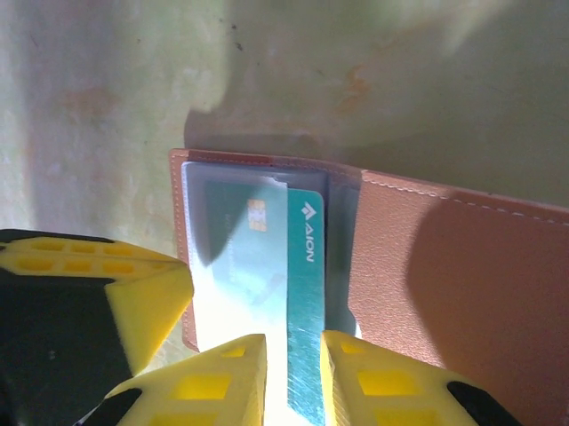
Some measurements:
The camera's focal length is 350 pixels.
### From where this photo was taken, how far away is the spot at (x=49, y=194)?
27.7cm

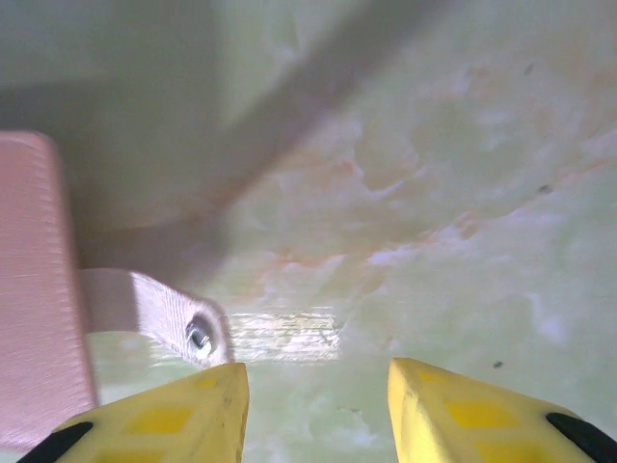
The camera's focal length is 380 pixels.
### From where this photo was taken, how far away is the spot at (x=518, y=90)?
12.5cm

